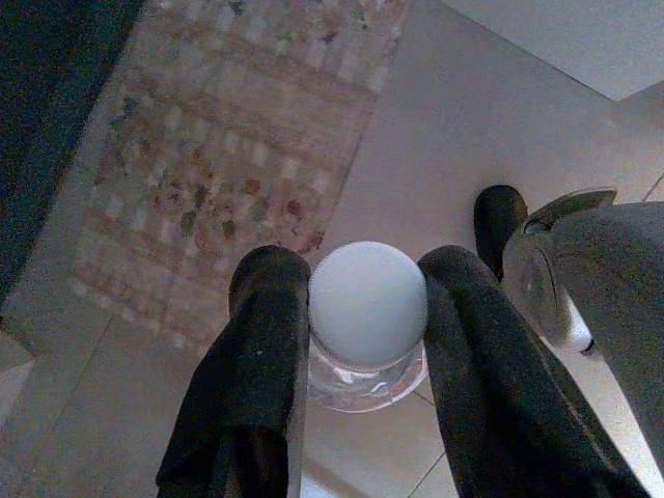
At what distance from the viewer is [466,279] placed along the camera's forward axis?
0.080 m

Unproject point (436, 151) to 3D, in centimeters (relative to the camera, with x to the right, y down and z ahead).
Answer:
(14.8, -14.1, 61.5)

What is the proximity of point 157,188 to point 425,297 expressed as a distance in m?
0.699

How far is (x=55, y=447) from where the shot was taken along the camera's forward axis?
82.6 centimetres

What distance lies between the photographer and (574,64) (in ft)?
1.766

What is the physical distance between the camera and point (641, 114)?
0.558 meters

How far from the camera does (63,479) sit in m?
0.833

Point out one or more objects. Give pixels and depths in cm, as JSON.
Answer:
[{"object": "white round cap", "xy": [367, 306], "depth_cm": 8.7}, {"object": "tiled floor", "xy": [467, 115], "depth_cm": 60.0}, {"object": "patterned rug", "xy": [217, 156], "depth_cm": 67.6}]

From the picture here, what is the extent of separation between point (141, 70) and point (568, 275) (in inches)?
27.54

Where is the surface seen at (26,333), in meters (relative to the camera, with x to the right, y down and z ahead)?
(-0.589, 0.162, 0.797)

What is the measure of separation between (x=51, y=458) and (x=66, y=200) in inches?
20.41

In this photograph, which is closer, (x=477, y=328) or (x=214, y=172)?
(x=477, y=328)

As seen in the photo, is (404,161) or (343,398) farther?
(404,161)

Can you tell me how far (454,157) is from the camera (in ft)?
2.001

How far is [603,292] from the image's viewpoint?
190mm

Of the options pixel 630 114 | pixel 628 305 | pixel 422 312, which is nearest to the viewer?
pixel 422 312

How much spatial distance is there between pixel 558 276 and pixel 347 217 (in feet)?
1.357

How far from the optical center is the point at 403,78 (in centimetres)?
61.1
